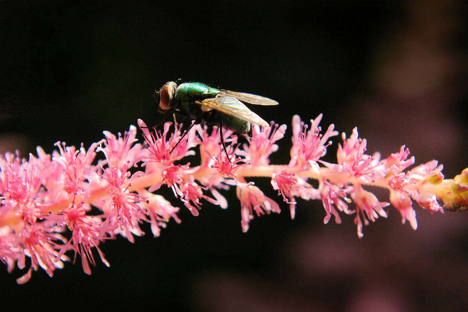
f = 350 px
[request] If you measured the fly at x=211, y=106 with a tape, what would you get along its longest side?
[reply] 1.0 cm
